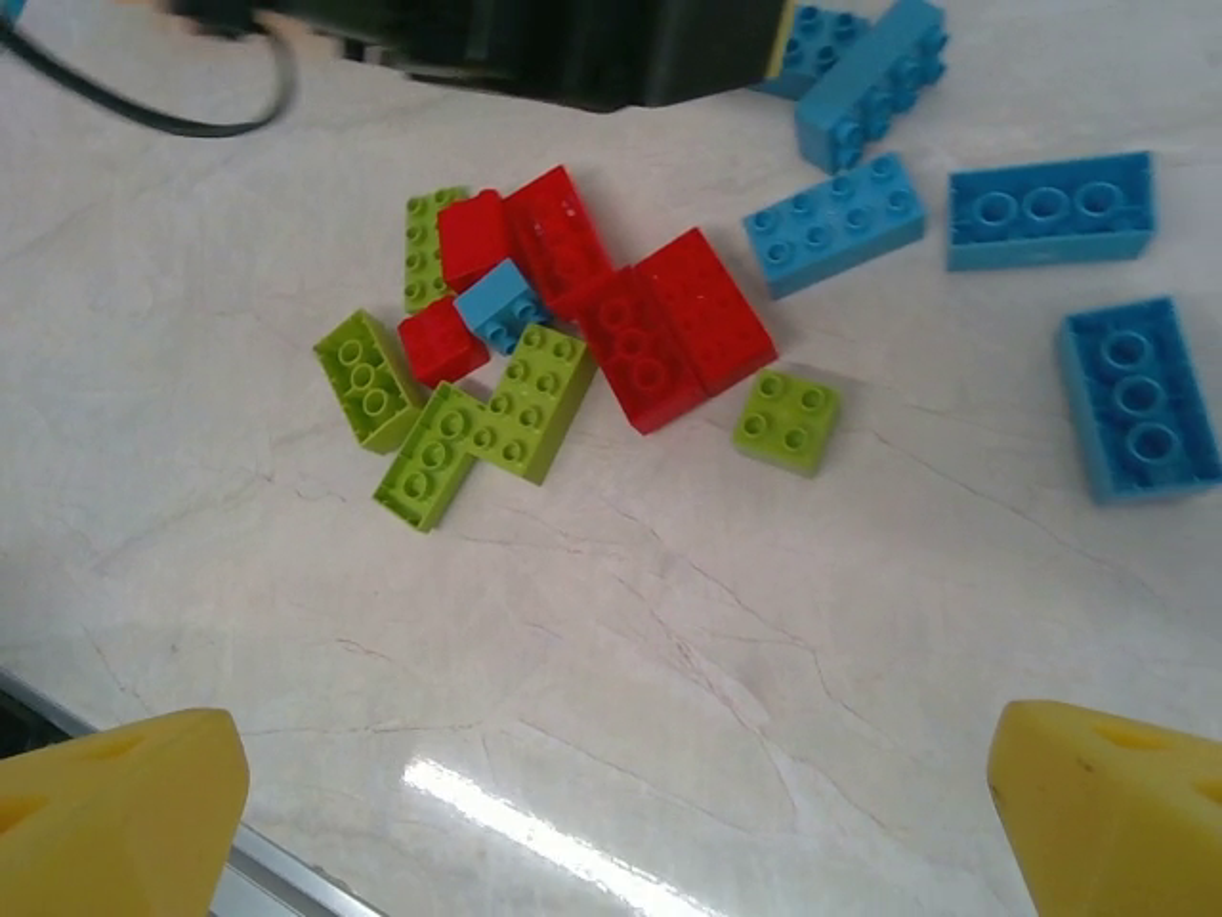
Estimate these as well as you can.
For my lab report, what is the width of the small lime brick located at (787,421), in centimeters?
It measures about 3.2cm.
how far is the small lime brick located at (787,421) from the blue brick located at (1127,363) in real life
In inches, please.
That's roughly 4.4in.
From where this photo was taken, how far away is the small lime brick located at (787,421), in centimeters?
Depth: 28.0cm.
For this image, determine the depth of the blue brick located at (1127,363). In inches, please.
Depth: 9.8in.
